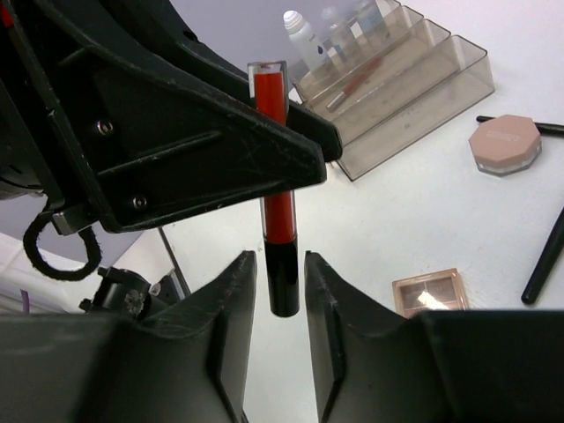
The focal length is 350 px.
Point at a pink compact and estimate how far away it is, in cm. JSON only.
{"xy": [503, 143], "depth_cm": 37.2}
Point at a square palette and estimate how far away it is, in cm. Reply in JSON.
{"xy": [429, 293], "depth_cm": 35.5}
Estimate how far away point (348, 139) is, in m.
0.548
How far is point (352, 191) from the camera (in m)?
0.499
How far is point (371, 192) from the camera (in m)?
0.478
